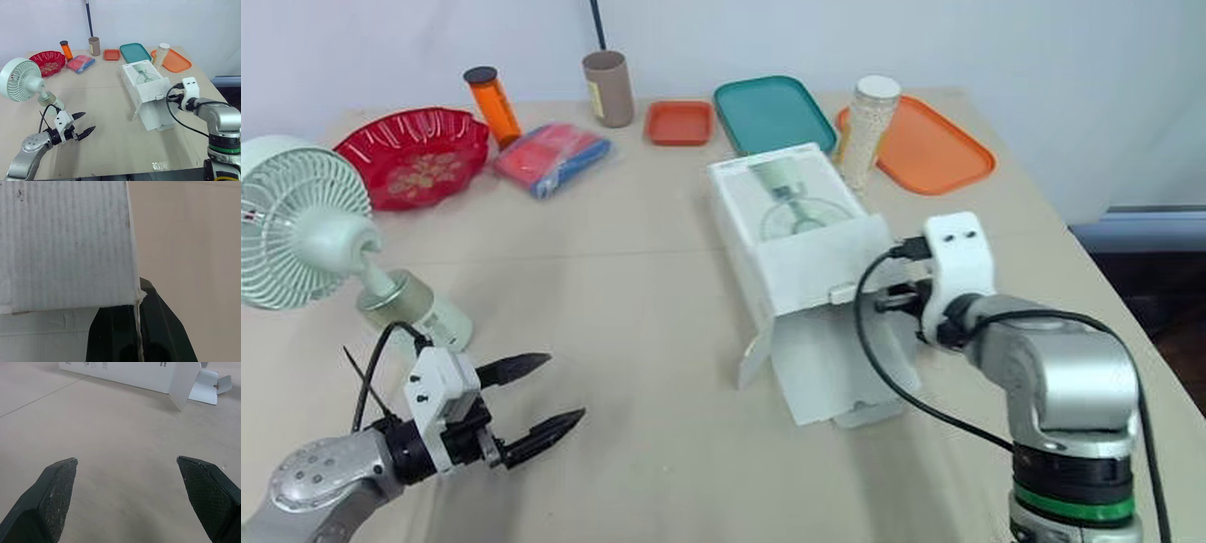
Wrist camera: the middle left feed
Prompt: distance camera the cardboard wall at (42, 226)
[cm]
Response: Close to 5.9 centimeters.

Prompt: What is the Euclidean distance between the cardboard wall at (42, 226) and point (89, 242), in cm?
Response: 1.6 centimeters

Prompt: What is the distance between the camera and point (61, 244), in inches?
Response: Maybe 2.3 inches.

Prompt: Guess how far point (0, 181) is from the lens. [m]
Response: Close to 0.059 meters.

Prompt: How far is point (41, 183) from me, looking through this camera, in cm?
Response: The camera is 6.0 centimeters from point (41, 183).

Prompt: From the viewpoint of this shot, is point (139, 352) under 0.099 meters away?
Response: Yep.

